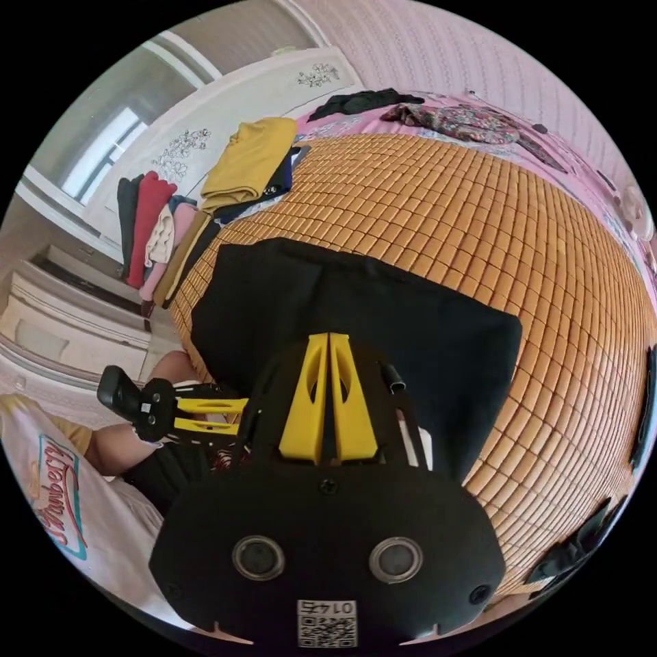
[INFO] distant one of pixel (377, 211), pixel (323, 178): pixel (323, 178)
[INFO] closer one (pixel (198, 372), pixel (384, 267)): pixel (384, 267)
[INFO] depth order pixel (413, 201) vs pixel (323, 207) - farther: pixel (323, 207)
